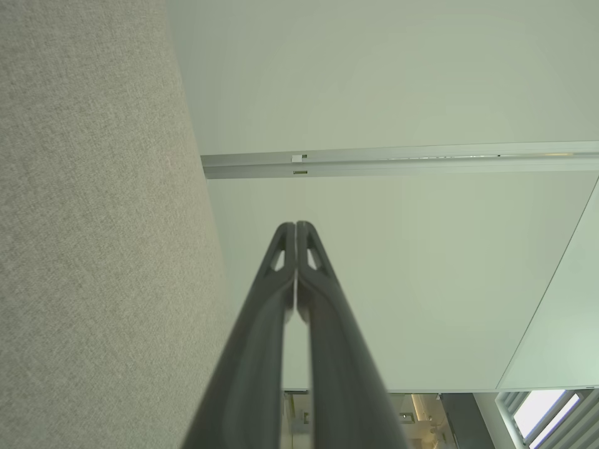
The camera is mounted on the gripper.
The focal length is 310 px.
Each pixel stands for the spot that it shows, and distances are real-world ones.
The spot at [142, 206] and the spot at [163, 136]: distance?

About 3.2 in.

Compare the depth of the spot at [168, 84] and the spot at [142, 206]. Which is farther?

The spot at [168, 84].

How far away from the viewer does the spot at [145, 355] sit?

About 9.8 in.

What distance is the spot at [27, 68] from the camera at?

About 5.6 in.

